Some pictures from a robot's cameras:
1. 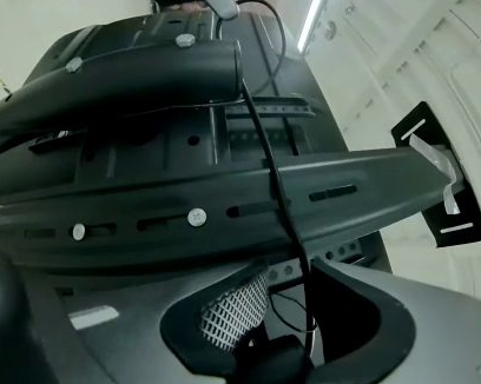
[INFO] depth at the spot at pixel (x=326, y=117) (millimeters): 295
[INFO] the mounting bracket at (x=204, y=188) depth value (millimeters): 125
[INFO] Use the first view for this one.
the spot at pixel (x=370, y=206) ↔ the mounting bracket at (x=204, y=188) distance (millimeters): 129
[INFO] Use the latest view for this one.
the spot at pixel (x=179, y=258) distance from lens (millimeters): 119
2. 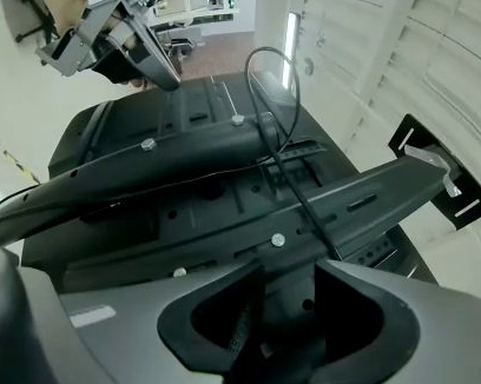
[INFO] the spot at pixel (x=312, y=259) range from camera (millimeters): 143
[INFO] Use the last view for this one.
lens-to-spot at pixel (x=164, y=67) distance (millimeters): 182
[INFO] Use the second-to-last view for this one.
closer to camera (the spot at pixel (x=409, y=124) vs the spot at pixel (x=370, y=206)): spot at pixel (x=370, y=206)
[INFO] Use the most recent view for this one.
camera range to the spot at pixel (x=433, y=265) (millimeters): 936
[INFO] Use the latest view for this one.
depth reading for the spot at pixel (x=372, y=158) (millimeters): 1526
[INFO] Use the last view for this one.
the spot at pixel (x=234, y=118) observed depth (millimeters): 173
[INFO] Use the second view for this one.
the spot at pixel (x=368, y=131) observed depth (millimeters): 1446
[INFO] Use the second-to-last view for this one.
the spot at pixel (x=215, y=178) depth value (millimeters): 127
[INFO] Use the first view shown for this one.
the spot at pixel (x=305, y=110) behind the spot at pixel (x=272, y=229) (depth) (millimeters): 109
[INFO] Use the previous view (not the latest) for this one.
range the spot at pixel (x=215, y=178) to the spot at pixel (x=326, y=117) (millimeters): 280
